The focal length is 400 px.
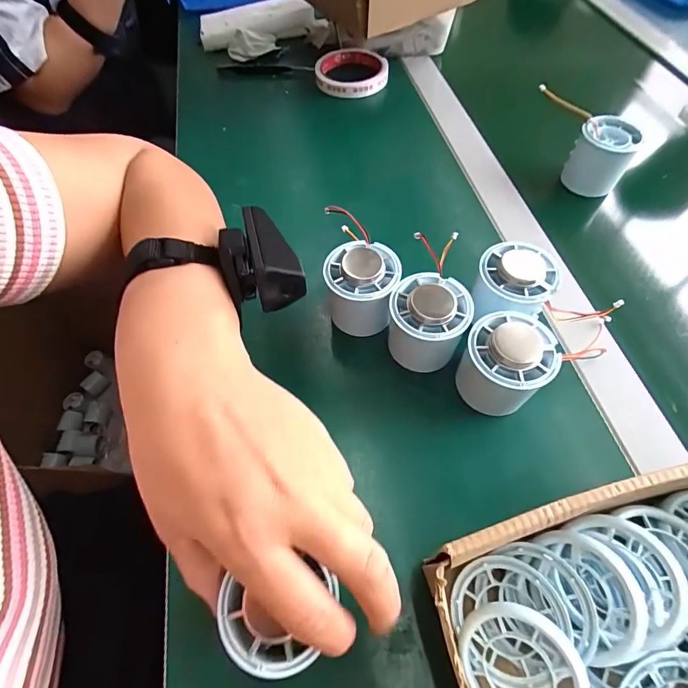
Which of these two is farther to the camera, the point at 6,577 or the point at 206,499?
the point at 6,577

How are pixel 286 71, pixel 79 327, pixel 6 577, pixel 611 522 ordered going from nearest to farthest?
pixel 6 577 → pixel 611 522 → pixel 286 71 → pixel 79 327

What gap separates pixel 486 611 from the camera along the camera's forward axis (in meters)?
0.202

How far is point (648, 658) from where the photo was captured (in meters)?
0.188

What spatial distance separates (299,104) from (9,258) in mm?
467

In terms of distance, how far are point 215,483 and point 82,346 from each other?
1106 mm

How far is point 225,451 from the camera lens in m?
0.164

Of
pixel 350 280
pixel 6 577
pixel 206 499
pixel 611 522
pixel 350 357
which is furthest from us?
pixel 350 357

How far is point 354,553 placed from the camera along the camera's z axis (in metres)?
0.154

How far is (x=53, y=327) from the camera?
101.9cm

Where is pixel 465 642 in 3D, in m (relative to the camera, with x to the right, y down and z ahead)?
(0.063, 0.154, 0.205)

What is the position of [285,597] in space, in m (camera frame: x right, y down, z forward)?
(-0.022, 0.096, 0.151)

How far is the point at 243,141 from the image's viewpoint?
66.5 cm

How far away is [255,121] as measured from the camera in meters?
0.611

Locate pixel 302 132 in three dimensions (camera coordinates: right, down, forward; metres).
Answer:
(-0.063, -0.323, 0.607)

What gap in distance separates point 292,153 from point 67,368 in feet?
2.841

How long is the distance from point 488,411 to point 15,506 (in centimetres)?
28.3

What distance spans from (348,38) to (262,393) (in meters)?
0.505

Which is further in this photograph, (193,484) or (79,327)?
(79,327)

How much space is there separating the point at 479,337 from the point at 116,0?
26.61 inches

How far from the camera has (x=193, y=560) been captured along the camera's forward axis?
188mm

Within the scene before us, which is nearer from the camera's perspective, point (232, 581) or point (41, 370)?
point (232, 581)

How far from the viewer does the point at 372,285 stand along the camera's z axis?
0.276 metres
